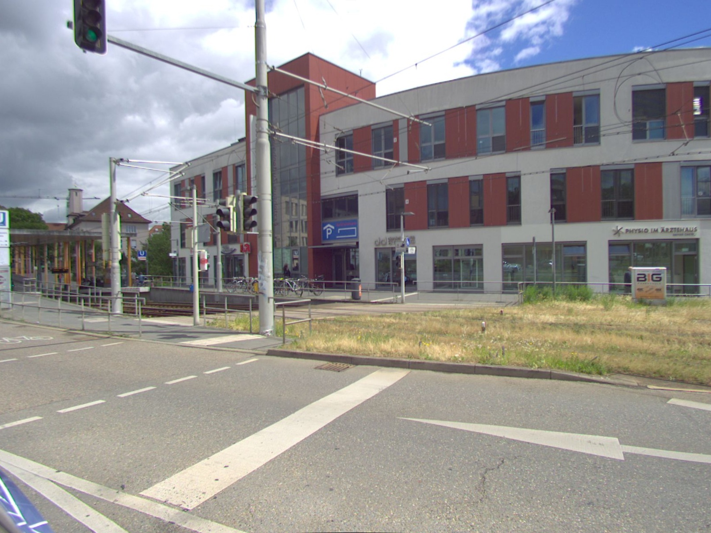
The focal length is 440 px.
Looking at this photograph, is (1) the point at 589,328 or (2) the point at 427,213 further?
(2) the point at 427,213

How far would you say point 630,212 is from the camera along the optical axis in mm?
23285

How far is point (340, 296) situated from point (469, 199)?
30.5 ft

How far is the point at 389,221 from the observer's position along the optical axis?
93.4 ft

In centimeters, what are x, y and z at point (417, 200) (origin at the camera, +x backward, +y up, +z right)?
(-2726, 397, 379)

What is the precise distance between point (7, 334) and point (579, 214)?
24.9m

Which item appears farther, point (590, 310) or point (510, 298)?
point (510, 298)

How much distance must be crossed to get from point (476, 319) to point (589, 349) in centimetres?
526

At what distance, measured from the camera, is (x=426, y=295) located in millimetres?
25007

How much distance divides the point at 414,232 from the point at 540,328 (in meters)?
17.2

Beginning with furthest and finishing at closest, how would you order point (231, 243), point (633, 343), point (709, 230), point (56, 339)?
point (231, 243) > point (709, 230) > point (56, 339) > point (633, 343)

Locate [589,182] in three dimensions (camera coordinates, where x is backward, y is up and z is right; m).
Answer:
(-23.63, 4.33, 12.47)

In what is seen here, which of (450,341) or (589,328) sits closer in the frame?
(450,341)

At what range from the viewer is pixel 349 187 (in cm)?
3009

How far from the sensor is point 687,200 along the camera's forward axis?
75.1ft

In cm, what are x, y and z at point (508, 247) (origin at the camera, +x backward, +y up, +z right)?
(-2509, 105, 867)

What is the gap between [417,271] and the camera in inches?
1073

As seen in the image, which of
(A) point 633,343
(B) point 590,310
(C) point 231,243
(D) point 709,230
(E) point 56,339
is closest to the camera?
(A) point 633,343

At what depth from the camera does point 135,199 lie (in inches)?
685

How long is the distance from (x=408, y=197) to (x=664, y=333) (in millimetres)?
18900

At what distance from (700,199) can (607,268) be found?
18.4ft

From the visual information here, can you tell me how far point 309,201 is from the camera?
31333mm

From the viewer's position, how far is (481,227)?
25.5 m
